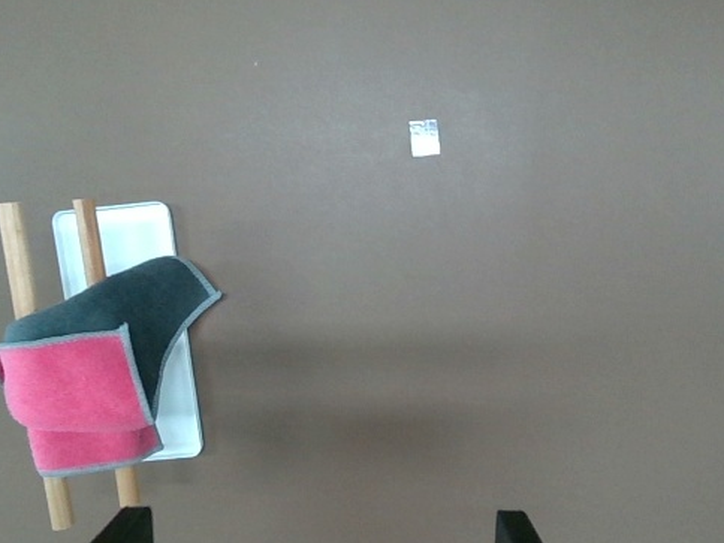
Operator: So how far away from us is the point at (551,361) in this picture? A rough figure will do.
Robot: around 0.53 m
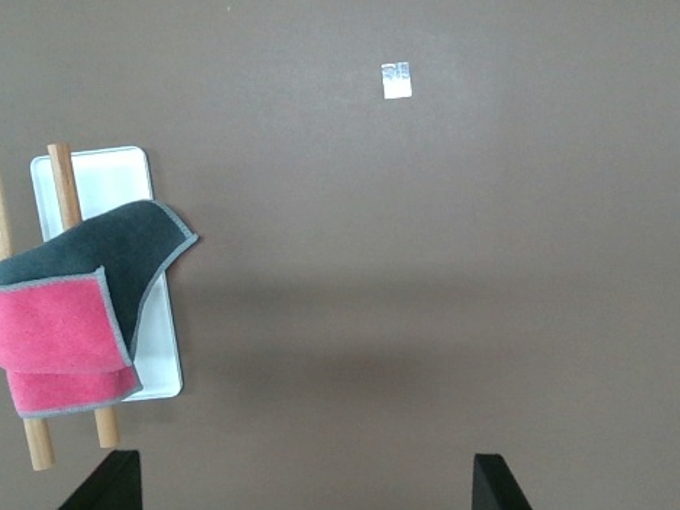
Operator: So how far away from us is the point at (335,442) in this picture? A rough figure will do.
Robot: around 0.55 m
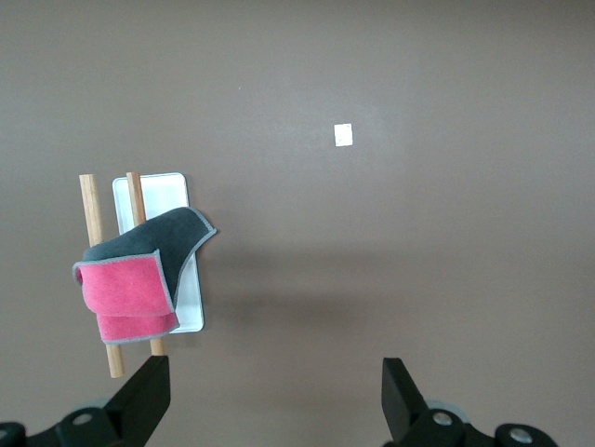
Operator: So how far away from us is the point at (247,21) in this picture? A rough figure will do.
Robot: around 0.49 m
